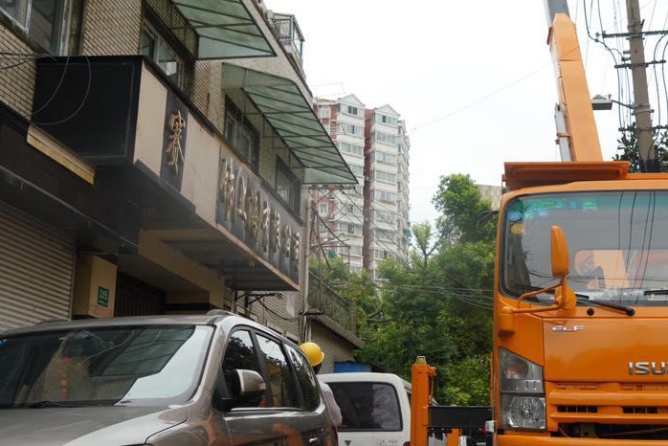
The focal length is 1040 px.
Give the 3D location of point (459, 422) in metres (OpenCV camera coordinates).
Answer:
(1.65, 2.59, 13.51)

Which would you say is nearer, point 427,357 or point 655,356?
point 655,356

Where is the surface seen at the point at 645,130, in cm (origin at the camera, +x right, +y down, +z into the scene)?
(500, -148, 1632)

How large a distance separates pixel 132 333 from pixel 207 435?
3.30 feet

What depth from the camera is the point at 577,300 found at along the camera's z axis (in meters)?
6.61

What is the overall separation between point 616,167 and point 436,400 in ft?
122

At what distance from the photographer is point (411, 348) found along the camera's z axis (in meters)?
45.2

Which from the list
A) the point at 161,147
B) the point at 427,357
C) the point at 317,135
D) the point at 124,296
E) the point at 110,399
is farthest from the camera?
the point at 427,357

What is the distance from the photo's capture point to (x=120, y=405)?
17.4 ft

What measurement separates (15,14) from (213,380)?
298 inches

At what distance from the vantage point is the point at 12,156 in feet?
32.3

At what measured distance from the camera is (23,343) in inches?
244

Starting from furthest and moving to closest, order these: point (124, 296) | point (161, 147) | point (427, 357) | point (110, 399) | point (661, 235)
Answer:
1. point (427, 357)
2. point (124, 296)
3. point (161, 147)
4. point (661, 235)
5. point (110, 399)

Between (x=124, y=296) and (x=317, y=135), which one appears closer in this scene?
(x=124, y=296)

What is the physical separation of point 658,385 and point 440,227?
54104 millimetres

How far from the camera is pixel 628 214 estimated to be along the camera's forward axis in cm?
708

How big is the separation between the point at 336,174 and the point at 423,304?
2152cm

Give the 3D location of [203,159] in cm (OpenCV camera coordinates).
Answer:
(-172, -85, 1408)

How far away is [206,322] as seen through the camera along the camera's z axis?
6.23 meters

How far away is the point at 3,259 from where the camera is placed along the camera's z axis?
38.0 ft

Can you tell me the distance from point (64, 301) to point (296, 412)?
6841 mm

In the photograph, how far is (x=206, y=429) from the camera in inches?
211

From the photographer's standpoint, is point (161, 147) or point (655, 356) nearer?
point (655, 356)
